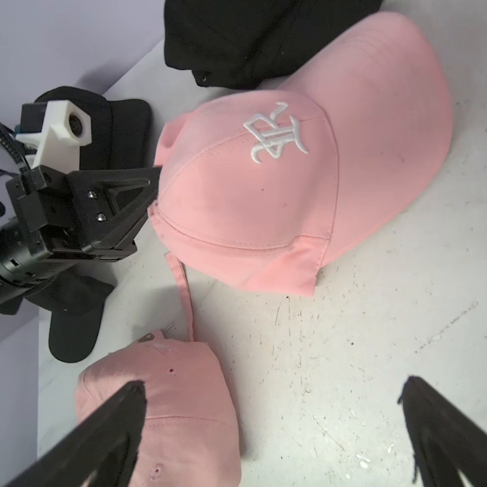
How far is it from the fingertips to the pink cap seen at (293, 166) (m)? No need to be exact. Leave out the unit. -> 0.12
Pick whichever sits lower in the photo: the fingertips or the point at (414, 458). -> the point at (414, 458)
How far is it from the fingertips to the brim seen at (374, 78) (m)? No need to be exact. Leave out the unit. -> 0.18
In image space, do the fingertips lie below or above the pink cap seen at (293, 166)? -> below
